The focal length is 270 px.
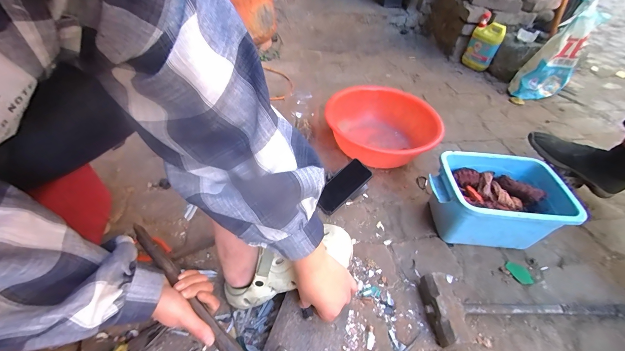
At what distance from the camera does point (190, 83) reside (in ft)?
0.79

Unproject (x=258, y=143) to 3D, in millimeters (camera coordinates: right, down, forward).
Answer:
(-61, -36, 302)

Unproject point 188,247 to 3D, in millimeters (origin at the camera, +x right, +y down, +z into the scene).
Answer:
(-284, 164, 611)

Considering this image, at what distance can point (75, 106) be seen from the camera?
372mm

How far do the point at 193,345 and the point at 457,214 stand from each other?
0.59 metres

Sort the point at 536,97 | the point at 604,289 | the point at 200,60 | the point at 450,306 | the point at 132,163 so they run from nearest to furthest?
1. the point at 200,60
2. the point at 450,306
3. the point at 604,289
4. the point at 132,163
5. the point at 536,97

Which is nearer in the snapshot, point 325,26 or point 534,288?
point 534,288

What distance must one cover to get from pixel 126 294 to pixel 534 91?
1.56 metres

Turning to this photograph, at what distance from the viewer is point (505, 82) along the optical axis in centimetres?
125.8

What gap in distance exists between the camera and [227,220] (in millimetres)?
363

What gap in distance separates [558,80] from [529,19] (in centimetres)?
37.4

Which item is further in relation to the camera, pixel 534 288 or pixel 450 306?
pixel 534 288

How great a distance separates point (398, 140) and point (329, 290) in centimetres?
65.5

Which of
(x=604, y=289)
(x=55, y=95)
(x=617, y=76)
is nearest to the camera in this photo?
(x=55, y=95)

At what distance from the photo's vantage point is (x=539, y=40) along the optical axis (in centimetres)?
118.0

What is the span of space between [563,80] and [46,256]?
1.67 meters

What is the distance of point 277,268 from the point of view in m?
0.46

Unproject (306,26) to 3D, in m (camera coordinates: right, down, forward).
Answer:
(-0.039, -0.928, 1.663)

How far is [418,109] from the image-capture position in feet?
2.90

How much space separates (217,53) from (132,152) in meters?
0.72

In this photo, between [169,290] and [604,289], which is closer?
[169,290]

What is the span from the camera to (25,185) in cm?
35.2

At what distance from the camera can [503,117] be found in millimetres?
1066
